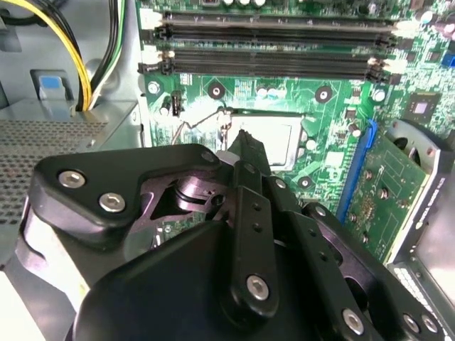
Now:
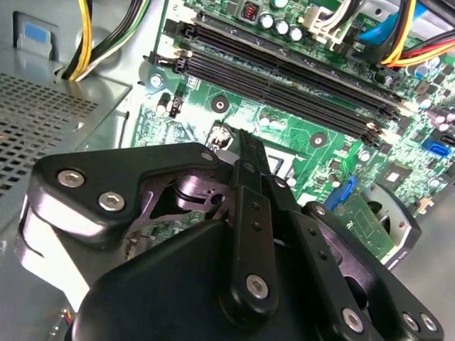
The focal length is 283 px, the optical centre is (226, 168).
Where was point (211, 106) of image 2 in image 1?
[209, 95]
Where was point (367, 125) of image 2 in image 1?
[369, 62]
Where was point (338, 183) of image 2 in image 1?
[358, 132]
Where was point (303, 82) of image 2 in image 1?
[287, 42]
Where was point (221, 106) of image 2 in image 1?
[217, 91]
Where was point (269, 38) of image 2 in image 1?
[237, 13]
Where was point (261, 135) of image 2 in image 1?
[264, 106]
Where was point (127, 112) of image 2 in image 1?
[141, 125]
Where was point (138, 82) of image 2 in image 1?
[141, 95]
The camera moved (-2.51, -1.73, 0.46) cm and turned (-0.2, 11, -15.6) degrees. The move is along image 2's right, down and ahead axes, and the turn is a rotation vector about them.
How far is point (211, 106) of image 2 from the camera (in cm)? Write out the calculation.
In image 1: (209, 95)
Lens distortion: small
Without the rotation = (209, 95) rotated by (0.2, -11, 15.6) degrees = (175, 83)
Parallax in x = 175 - 211 = -36 px
Pixels from centre = 175 - 226 = -51 px
Depth = (focal length * move right - pixels from centre * move ahead) / parallax = (283 * (-2.51) - (-51) * 0.46) / (-36) = (-710.33 - (-23.46)) / (-36) = -686.87 / (-36) = 19.1 cm
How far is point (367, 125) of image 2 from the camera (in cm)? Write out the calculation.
In image 1: (369, 62)
Lens distortion: small
Without the rotation = (369, 62) rotated by (0.2, -11, 15.6) degrees = (328, 101)
Parallax in x = 328 - 367 = -39 px
Pixels from centre = 328 - 226 = 102 px
Depth = (focal length * move right - pixels from centre * move ahead) / parallax = (283 * (-2.51) - 102 * 0.46) / (-39) = (-710.33 - 46.92) / (-39) = -757.25 / (-39) = 19.4 cm
